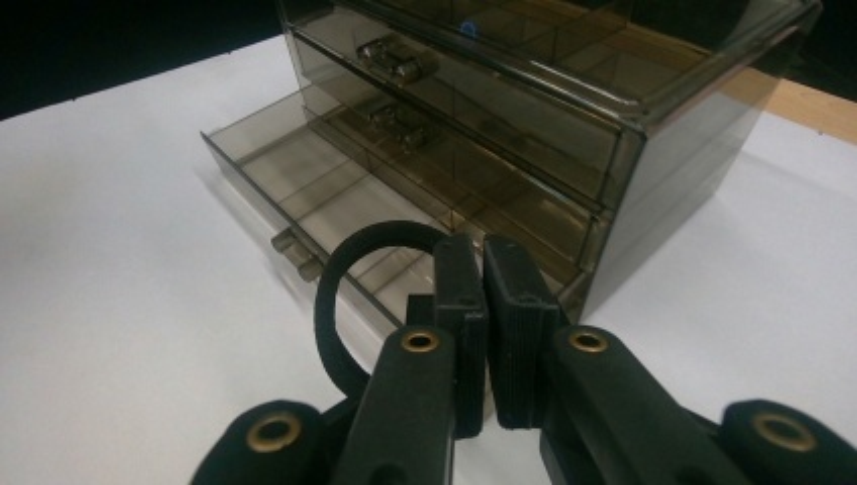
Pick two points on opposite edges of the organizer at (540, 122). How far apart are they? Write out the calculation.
True size ≈ 27.1 cm
Opposite edges: (219, 160), (730, 160)
Size in the image = 730 − 219 = 511 px
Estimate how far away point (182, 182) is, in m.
0.279
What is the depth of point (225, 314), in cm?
21.0
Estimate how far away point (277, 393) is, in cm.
18.3
